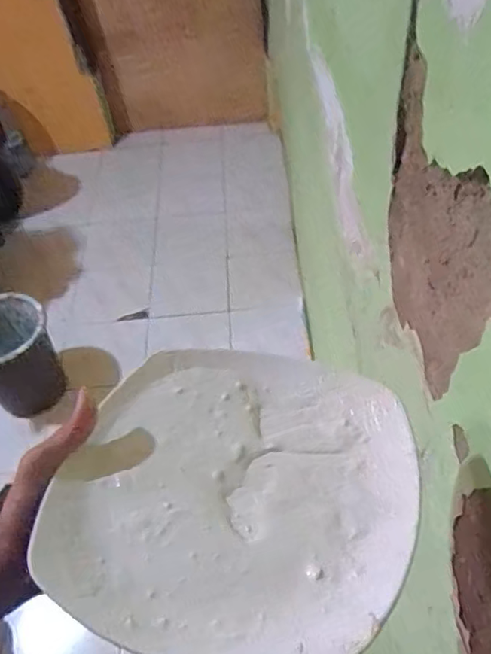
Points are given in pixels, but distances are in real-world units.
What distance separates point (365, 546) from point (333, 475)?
59 millimetres

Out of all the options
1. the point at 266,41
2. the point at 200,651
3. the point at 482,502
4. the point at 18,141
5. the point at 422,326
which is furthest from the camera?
the point at 18,141

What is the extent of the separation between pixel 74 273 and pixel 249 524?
78.78 inches

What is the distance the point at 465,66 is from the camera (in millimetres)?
408

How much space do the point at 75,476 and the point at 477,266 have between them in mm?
335

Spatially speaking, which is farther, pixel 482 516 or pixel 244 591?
pixel 482 516

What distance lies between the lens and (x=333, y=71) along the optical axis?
1.118 metres

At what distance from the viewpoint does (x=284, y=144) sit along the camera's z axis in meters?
2.830

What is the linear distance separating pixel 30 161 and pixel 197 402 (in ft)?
8.345

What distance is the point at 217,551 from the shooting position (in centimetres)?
34.2

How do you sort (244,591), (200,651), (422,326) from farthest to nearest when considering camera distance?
(422,326)
(244,591)
(200,651)

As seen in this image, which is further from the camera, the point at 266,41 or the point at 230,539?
the point at 266,41

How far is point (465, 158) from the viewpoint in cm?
41.4

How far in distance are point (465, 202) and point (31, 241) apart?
1923 millimetres

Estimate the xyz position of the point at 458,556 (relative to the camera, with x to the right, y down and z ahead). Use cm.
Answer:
(19.4, 21.0, 49.2)

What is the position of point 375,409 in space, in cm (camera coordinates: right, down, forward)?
(9.5, 6.1, 40.2)

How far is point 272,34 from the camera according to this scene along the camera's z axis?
2.195 metres

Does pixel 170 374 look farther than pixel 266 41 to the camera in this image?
No

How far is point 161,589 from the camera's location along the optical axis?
1.052 ft

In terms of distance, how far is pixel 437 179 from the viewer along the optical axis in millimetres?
512

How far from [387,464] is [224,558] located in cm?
12.6

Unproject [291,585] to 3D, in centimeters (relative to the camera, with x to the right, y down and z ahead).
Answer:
(2.7, 15.3, 32.1)

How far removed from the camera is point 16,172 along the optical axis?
8.718ft
